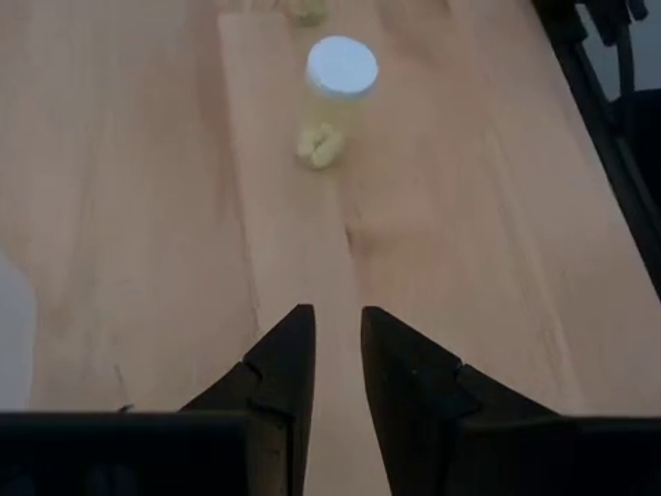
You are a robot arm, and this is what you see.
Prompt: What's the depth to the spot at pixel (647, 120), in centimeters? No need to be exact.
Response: 26 centimeters

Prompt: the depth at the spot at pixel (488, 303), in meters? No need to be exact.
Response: 0.21 meters

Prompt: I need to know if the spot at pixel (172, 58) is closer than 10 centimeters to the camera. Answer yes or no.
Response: no

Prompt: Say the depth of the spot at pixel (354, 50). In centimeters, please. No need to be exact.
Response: 17 centimeters

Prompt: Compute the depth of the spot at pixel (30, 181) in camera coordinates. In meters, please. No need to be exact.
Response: 0.18 meters

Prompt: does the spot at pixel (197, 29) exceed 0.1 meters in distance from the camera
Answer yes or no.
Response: yes

